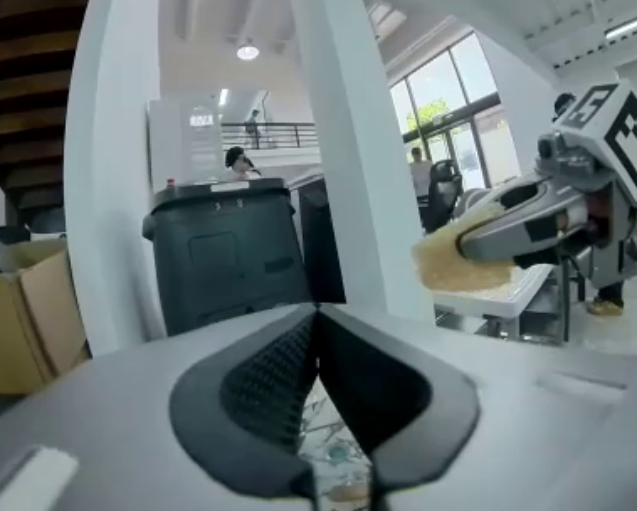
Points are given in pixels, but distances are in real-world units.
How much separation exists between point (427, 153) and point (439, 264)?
23.881ft

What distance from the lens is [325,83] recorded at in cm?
75.0

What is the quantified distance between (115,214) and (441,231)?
1.02 meters

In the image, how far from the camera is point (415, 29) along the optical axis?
4.14 meters

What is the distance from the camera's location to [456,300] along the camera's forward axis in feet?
2.81

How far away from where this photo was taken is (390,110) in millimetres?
753

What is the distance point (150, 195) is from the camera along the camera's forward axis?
1601 millimetres

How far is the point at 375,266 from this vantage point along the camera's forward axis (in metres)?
0.78

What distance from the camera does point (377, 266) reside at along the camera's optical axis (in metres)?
0.78

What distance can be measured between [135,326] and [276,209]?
0.69 metres

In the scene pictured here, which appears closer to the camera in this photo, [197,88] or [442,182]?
[442,182]

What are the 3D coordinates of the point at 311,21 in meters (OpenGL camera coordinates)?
(-0.029, 0.883, -0.697)

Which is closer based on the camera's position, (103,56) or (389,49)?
(103,56)

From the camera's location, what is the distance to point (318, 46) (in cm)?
71.3

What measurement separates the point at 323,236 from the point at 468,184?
593.8 centimetres

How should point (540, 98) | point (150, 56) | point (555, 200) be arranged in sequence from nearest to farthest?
point (555, 200) → point (150, 56) → point (540, 98)

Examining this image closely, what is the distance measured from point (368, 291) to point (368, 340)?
2.585 feet

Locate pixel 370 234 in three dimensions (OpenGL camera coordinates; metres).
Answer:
(0.158, 0.061, -0.766)

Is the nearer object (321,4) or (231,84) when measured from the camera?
(321,4)

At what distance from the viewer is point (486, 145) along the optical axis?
4.93 metres

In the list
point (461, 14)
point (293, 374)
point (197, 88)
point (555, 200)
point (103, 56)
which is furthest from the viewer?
point (197, 88)

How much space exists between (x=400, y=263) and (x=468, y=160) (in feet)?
20.38

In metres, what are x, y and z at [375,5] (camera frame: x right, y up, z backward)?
(1.251, 5.153, -3.582)
